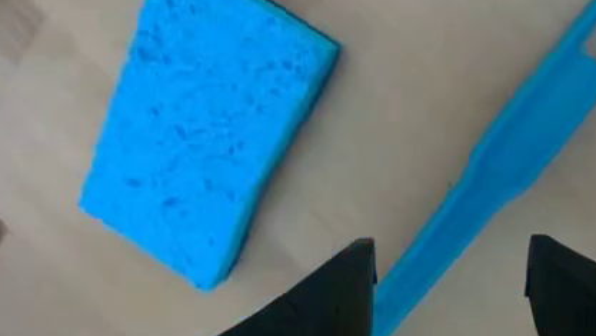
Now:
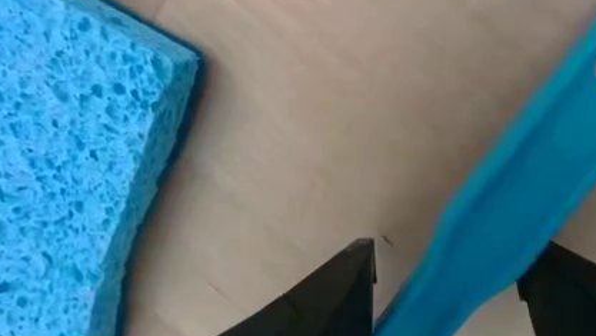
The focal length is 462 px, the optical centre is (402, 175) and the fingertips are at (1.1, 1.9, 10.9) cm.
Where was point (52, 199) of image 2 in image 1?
[220, 140]
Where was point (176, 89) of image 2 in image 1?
[323, 68]
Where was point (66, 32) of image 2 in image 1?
[257, 25]
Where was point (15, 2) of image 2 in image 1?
[224, 3]
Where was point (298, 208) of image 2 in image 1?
[385, 158]
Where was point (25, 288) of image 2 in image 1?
[187, 202]
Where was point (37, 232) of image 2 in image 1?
[204, 163]
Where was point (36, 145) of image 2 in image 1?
[217, 100]
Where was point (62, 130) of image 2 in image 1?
[238, 91]
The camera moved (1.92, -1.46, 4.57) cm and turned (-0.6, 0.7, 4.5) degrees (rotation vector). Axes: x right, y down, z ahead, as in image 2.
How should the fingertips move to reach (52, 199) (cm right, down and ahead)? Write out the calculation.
Same point in image 1: (220, 140)
Lens distortion: small
Without the rotation = (220, 140) rotated by (0.6, -0.7, -4.5) degrees = (211, 150)
Shift in x = 211 − 52 = 159 px
Pixels from centre = 211 − 402 = -191 px
Depth = (focal length × move right − pixels from centre × move ahead) ÷ shift = (462 × 1.92 − (-191) × 4.57) ÷ 159 = (887.04 − (-872.87)) ÷ 159 = 1759.91 ÷ 159 = 11.1 cm
Right of the camera = (x − centre x) × depth ÷ focal length = (52 − 402) × 11.1 ÷ 462 = -8.4 cm
Down from the camera = (y − centre y) × depth ÷ focal length = (199 − 175) × 11.1 ÷ 462 = 0.6 cm
From the fingertips = (right, down, depth) − fingertips = (-8.4, 0.6, 11.1) − (1.1, 1.9, 10.9) = (-9.5, -1.3, 0.2) cm
Is that point where the fingertips would close? no
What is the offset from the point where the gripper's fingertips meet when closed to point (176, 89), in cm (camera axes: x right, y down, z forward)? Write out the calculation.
Same point in image 1: (323, 68)
Lens distortion: small
Without the rotation = (323, 68) rotated by (0.6, -0.7, -4.5) degrees = (309, 69)
Shift in x = 309 − 176 = 133 px
Pixels from centre = 309 − 402 = -93 px
Depth = (focal length × move right − pixels from centre × move ahead) ÷ shift = (462 × 1.92 − (-93) × 4.57) ÷ 133 = (887.04 − (-425.01)) ÷ 133 = 1312.05 ÷ 133 = 9.9 cm
Right of the camera = (x − centre x) × depth ÷ focal length = (176 − 402) × 9.9 ÷ 462 = -4.8 cm
Down from the camera = (y − centre y) × depth ÷ focal length = (89 − 175) × 9.9 ÷ 462 = -1.8 cm
From the fingertips = (right, down, depth) − fingertips = (-4.8, -1.8, 9.9) − (1.1, 1.9, 10.9) = (-5.9, -3.7, -1.0) cm
Is that point where the fingertips would close? no
